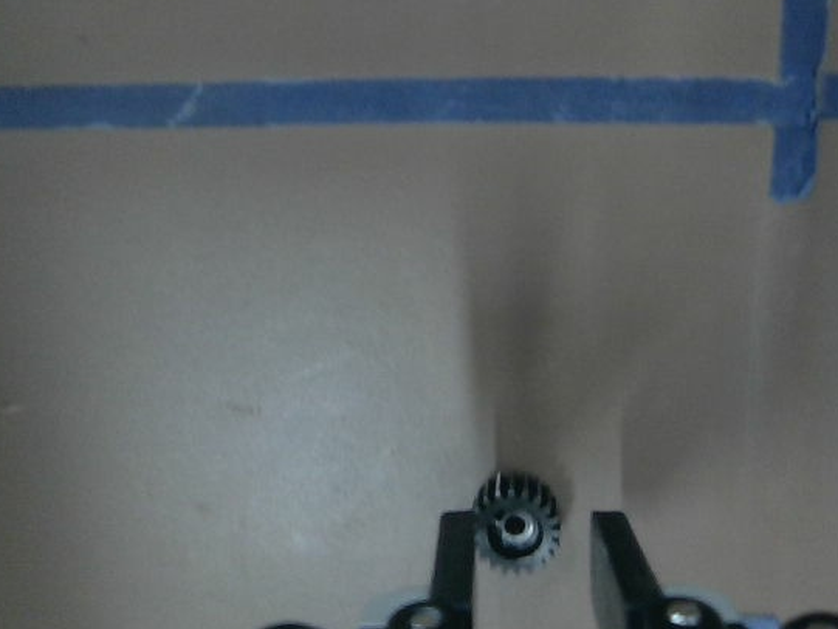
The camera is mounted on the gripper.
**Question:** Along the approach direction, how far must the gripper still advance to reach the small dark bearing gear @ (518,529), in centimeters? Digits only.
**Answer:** 1.6

